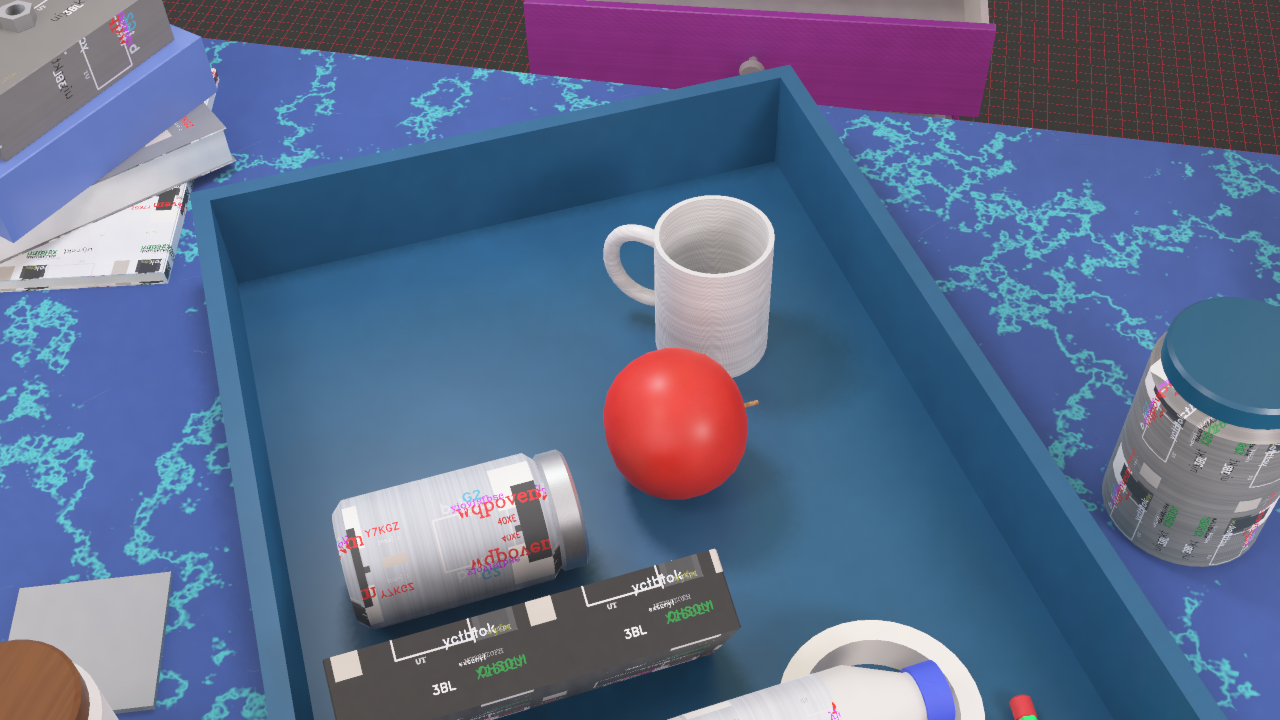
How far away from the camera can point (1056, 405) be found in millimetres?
814

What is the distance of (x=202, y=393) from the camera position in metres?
0.834

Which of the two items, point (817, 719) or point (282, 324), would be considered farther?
point (282, 324)

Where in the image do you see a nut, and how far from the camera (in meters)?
(18, 16), 0.861 meters

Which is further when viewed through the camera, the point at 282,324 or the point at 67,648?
the point at 282,324

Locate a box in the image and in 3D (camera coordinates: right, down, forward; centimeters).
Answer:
(541,647), at (-4.4, 12.9, 61.2)

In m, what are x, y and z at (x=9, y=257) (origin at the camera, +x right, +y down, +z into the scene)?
(-0.417, -0.068, 0.901)

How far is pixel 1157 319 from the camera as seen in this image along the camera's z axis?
859mm

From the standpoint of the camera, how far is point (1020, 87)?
7.025ft

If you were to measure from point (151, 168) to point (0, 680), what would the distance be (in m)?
0.447

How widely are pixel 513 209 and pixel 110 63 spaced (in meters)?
0.278

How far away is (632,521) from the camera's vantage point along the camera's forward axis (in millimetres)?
760

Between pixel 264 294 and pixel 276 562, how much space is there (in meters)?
0.249

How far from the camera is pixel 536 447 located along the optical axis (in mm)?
796

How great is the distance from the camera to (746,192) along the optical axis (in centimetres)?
94.3

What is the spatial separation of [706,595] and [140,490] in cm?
35.7

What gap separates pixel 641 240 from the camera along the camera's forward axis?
2.648 feet

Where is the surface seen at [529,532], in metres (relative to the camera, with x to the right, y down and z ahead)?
(-0.056, 0.087, 0.686)

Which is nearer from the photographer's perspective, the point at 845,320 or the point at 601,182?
the point at 845,320
